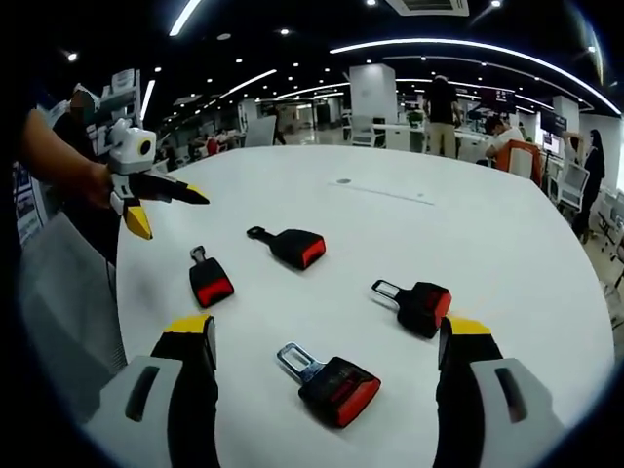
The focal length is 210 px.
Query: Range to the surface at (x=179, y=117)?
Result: 4.998 meters or so.
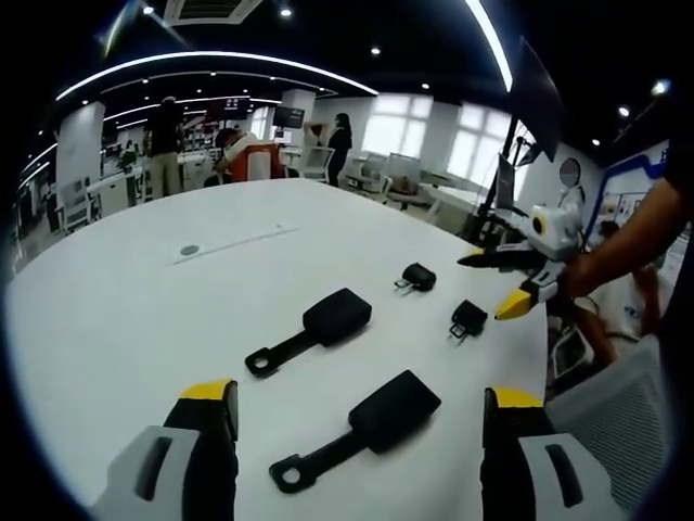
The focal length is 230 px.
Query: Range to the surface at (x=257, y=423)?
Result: 0.155 meters or so.
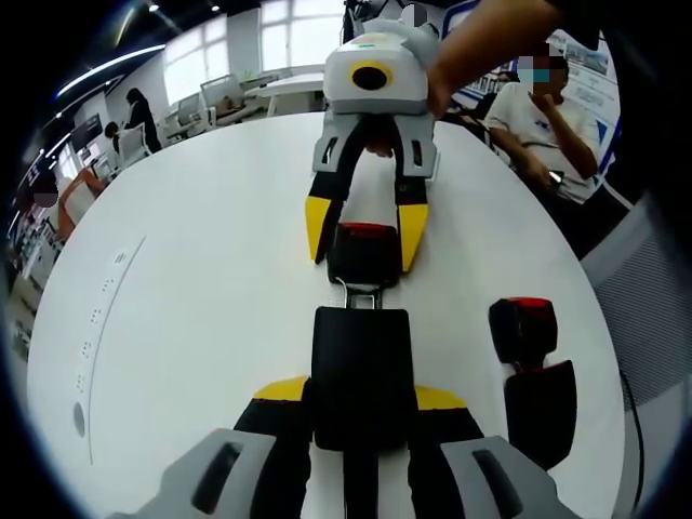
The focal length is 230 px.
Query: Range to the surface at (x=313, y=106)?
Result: 1.752 meters or so.
